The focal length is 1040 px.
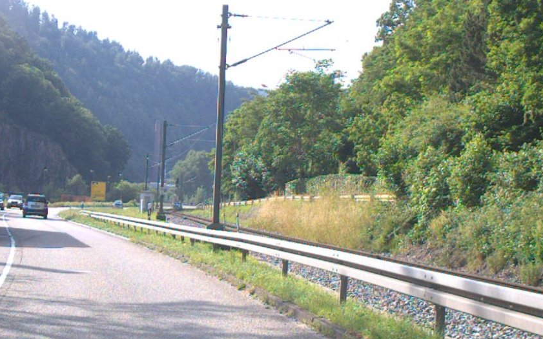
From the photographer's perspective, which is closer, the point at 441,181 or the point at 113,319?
the point at 113,319

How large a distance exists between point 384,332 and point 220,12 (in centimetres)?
2545

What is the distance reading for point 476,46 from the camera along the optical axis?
1686 inches

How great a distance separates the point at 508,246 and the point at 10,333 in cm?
1593

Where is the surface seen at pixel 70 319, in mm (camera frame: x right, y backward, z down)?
(-2535, -12928, 1805)

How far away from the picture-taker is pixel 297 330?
41.5 ft

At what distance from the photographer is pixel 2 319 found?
41.8ft

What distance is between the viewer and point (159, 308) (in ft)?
48.2

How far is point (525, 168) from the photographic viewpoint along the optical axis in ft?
90.8

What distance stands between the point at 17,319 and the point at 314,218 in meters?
34.2

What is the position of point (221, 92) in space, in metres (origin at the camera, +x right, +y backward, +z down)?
(-1.68, -35.13, -2.46)

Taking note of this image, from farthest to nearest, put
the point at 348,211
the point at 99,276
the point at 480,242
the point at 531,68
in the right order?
the point at 348,211 > the point at 531,68 > the point at 480,242 > the point at 99,276

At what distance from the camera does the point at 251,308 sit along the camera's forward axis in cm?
1513

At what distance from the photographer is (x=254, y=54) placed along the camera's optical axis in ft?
116

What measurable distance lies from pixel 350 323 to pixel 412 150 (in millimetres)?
27638

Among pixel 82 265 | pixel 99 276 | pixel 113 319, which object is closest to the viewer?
pixel 113 319

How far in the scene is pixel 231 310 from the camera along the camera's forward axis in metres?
14.7

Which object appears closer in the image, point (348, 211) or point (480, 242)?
point (480, 242)

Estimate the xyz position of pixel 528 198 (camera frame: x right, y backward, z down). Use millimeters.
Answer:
(6246, -26276, 688)

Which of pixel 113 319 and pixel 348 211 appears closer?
pixel 113 319

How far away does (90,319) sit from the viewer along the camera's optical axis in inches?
511

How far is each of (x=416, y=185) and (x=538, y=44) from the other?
5926 mm

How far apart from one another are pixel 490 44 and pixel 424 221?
9.13m
